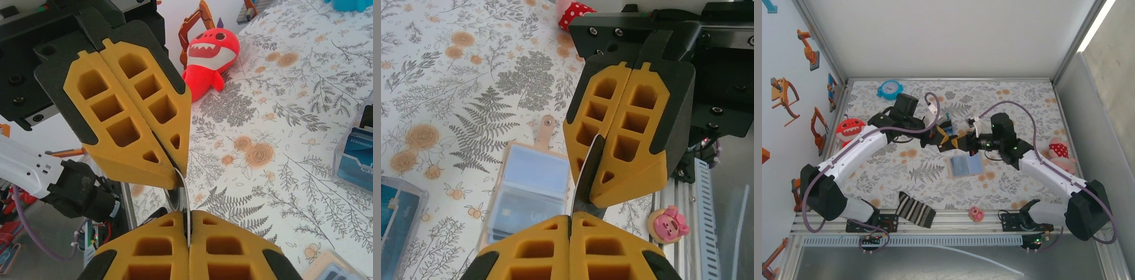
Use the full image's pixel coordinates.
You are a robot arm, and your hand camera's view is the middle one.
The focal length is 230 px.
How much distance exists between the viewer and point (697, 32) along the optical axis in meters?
0.097

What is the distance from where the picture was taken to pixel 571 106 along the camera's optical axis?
0.385 feet

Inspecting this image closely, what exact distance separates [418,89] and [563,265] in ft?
1.276

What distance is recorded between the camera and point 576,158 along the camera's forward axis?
11.0 cm

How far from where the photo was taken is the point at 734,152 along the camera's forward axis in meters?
0.537

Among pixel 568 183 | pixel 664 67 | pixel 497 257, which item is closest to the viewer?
pixel 497 257

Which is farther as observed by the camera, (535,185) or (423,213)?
(535,185)

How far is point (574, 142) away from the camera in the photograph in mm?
112

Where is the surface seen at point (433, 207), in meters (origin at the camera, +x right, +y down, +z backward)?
(-0.165, 0.084, -0.284)

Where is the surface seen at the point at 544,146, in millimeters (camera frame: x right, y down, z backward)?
(-33, 10, -373)

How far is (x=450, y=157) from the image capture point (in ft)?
1.049

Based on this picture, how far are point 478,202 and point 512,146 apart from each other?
0.095m

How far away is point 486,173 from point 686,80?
29.3 cm

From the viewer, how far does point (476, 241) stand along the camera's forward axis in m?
0.281

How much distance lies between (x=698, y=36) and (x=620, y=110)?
4.6 centimetres

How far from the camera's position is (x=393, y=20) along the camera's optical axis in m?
0.400

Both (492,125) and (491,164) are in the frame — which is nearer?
(491,164)
